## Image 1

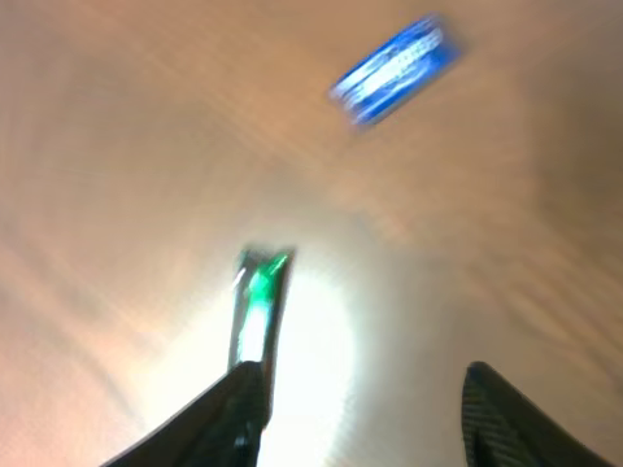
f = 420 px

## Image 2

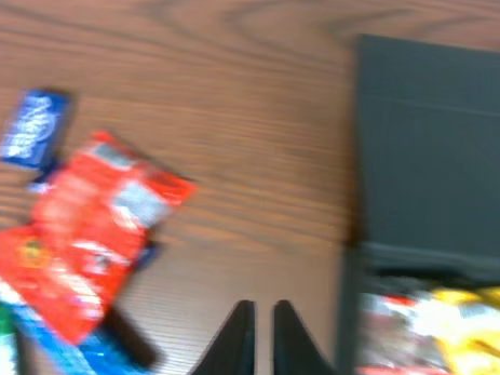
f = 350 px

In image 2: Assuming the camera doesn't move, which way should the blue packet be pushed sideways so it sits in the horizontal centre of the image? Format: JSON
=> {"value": "right"}
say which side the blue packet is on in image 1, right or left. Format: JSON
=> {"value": "right"}
